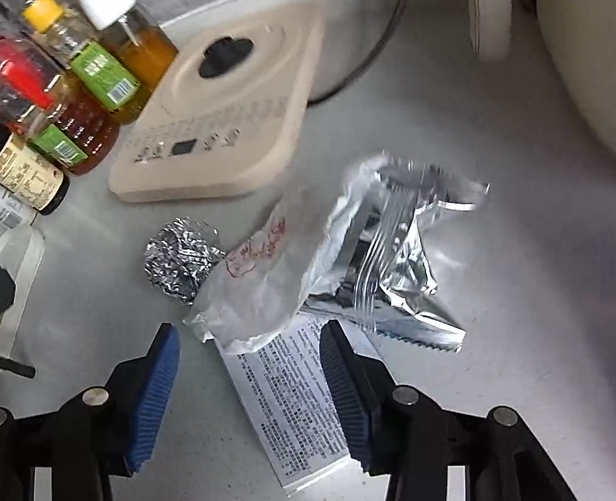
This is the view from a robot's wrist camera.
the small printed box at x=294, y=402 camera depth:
14.1 centimeters
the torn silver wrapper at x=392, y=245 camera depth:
13.2 centimeters
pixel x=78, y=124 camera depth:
30.2 centimeters
